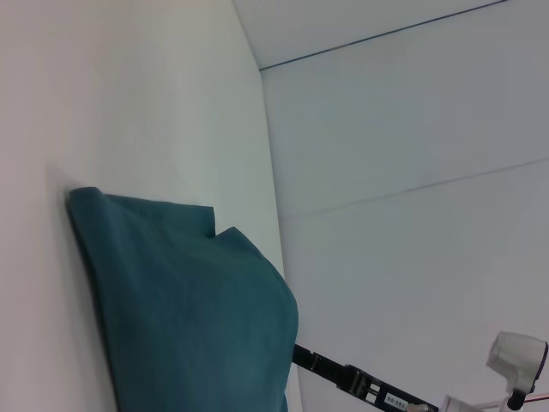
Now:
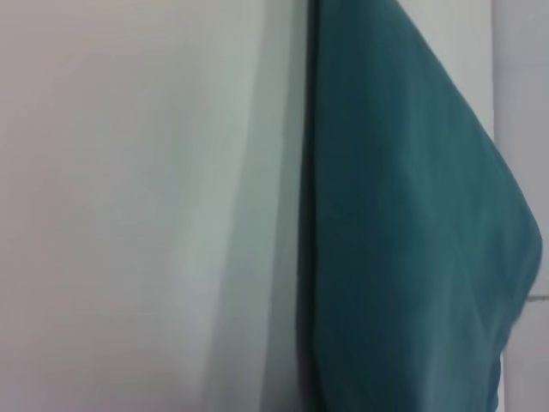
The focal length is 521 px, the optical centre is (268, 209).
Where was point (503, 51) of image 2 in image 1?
[284, 204]
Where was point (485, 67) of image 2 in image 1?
[267, 221]
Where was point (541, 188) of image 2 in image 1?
[327, 322]
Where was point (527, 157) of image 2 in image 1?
[312, 295]
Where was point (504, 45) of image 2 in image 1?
[285, 199]
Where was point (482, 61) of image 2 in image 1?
[264, 217]
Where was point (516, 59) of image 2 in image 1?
[296, 211]
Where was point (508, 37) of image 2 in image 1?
[287, 192]
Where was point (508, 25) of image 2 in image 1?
[286, 182]
